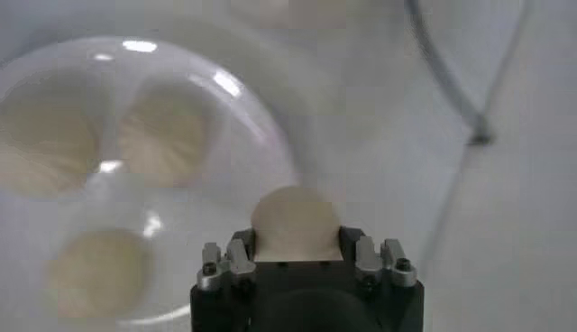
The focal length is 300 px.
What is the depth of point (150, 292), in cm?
29.7
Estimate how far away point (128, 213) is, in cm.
29.1
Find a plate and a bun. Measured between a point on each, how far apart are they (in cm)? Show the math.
Plate: at (262, 148), depth ≈ 31.2 cm
Bun: at (295, 222), depth ≈ 22.9 cm
Offset in the image plane ≈ 7.0 cm
Depth offset = 31.2 - 22.9 = 8.3 cm
Distance = √(offset in the image plane² + depth offset²) = √(7.0² + 8.3²) = 10.9 cm
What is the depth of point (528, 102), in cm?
40.6
